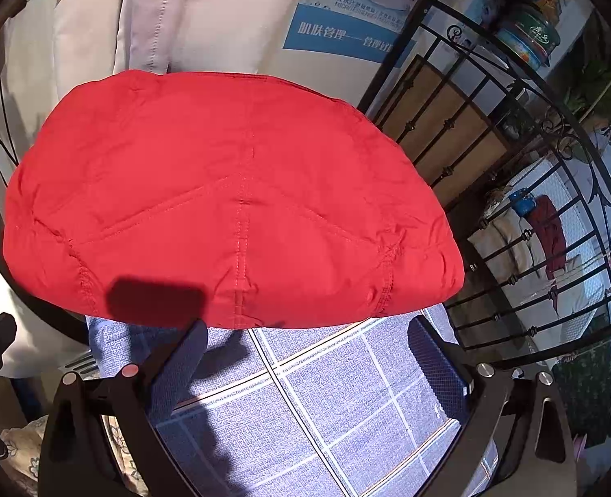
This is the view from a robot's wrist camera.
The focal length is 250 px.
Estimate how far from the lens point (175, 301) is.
About 7.2 inches.
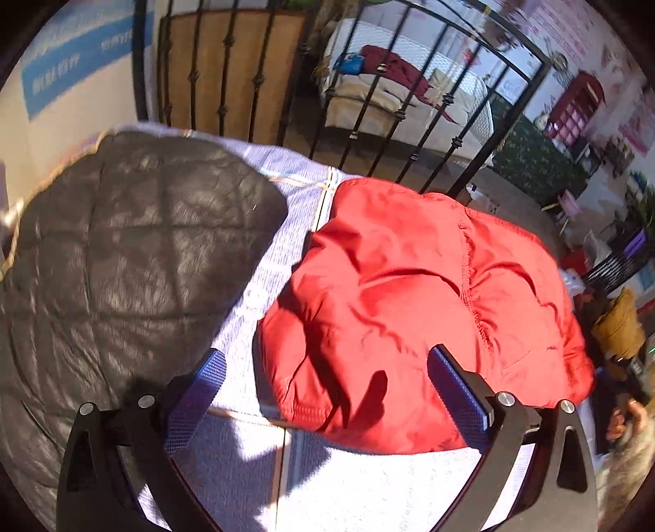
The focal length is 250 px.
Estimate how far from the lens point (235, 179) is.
About 7.8 inches.
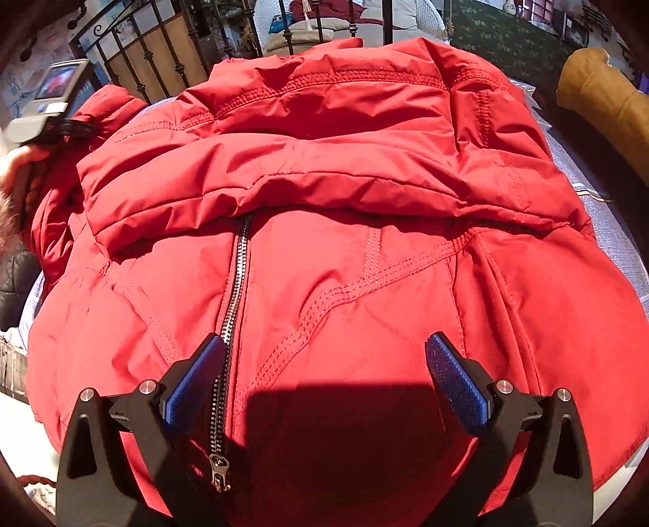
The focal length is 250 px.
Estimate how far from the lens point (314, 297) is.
About 4.9 inches.
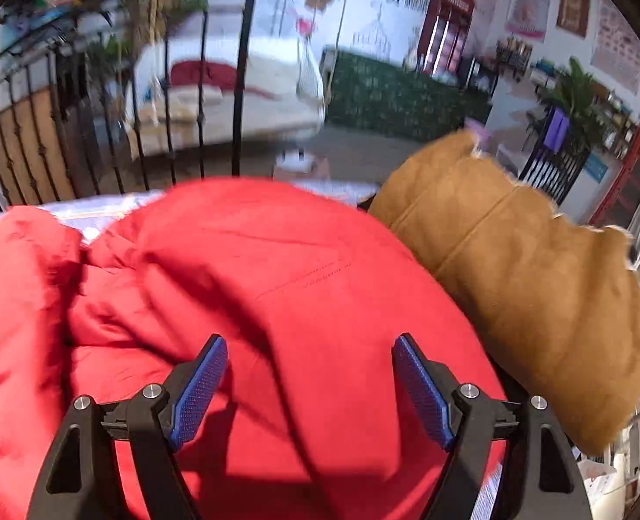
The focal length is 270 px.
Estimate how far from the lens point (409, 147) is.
About 89.9 inches.
